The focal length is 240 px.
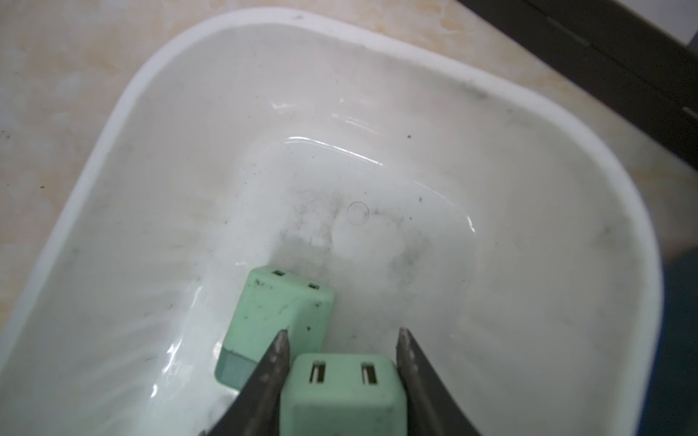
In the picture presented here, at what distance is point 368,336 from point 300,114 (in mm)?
114

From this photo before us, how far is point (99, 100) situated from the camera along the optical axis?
15.0 centimetres

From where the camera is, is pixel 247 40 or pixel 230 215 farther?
pixel 230 215

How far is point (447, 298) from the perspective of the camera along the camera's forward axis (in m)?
0.129

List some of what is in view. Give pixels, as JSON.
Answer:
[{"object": "white tub", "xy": [528, 226]}]

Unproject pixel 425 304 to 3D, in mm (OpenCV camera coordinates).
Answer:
(43, 45, 129)

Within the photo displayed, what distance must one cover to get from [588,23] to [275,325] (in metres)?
0.198

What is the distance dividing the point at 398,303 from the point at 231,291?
8.9 centimetres

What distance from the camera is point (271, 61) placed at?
9.2 cm

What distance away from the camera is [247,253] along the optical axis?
131 mm

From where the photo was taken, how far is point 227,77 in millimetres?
99

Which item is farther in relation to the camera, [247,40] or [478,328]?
[478,328]

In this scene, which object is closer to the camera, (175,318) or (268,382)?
(268,382)

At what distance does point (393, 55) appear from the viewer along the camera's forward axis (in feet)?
0.245

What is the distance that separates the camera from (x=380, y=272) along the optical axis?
13.0 cm

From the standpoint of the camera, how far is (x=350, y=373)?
0.077 metres

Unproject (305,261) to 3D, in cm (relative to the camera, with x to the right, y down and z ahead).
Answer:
(-2.0, 2.4, 13.1)

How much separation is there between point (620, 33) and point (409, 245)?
0.137 m
